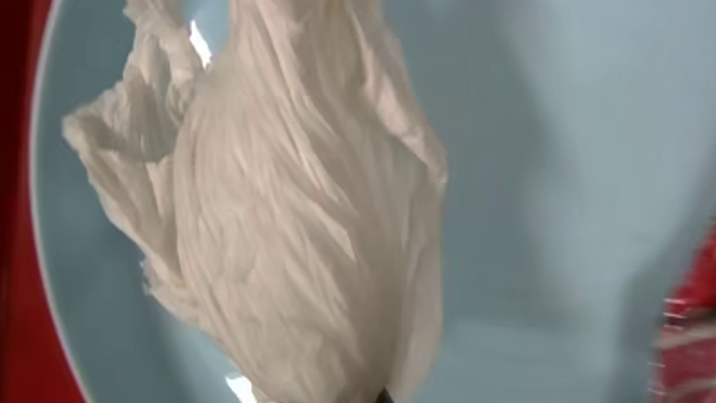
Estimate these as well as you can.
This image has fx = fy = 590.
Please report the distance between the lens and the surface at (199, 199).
Roughly 96 mm.
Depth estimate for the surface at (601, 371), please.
Roughly 114 mm.
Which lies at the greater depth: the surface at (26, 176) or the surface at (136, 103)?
The surface at (26, 176).
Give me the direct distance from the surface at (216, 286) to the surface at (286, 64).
Roughly 37 mm.
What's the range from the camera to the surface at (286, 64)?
Roughly 90 mm.
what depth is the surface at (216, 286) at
Roughly 94 mm.
